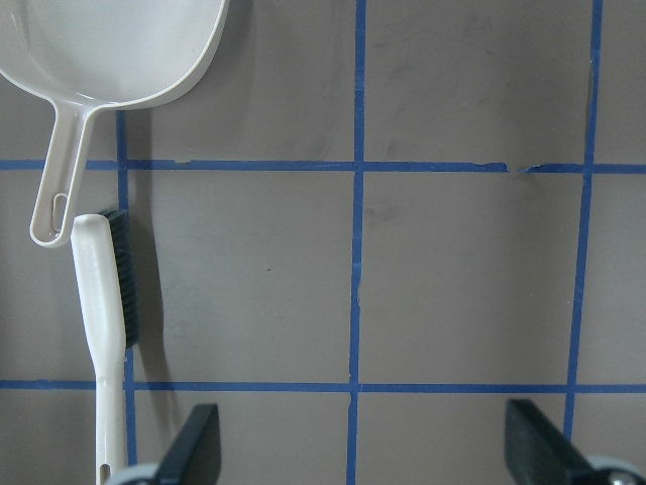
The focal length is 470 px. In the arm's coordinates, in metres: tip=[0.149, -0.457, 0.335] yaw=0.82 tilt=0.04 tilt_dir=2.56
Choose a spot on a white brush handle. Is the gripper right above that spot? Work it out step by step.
White brush handle: at (97, 278)
Where the gripper would land: (340, 280)
Offset right in the picture ≈ -0.230 m
Offset up in the picture ≈ 0.012 m
Picture right, in the arm's axes = (cos(yaw), sin(yaw)) = (cos(0.82), sin(0.82)) = (0.682, 0.731)
Picture up, in the arm's axes = (-sin(yaw), cos(yaw)) = (-0.731, 0.682)
Move = offset right * picture right + offset up * picture up = -0.230 * (0.682, 0.731) + 0.012 * (-0.731, 0.682) = (-0.166, -0.160) m
Goal = tip + move = (0.149, -0.457) + (-0.166, -0.160) = (-0.017, -0.617) m
Length of the move = sqrt((-0.166)^2 + (-0.160)^2) = 0.231 m
Lined up (within 0.02 m)? 0.231 >= 0.02, so no
